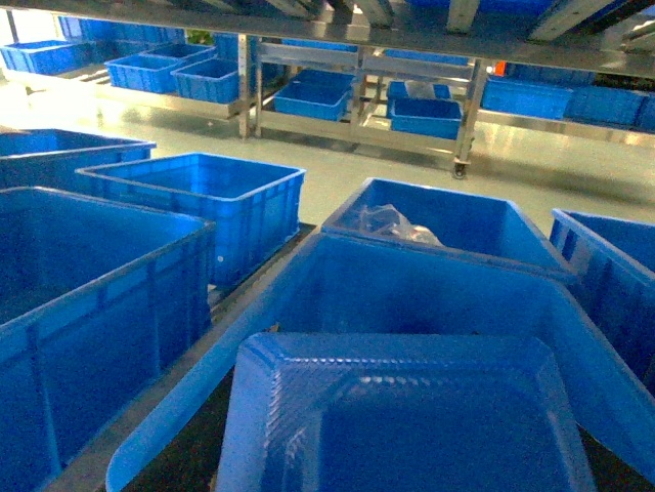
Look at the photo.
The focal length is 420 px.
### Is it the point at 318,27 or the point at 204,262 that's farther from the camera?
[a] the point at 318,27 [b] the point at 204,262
a

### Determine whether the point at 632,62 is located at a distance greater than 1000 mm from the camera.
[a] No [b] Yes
a

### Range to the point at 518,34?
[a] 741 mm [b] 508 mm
a

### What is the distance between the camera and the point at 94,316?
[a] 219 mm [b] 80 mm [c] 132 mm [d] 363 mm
d

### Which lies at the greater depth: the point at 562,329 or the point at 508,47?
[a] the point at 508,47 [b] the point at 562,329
a

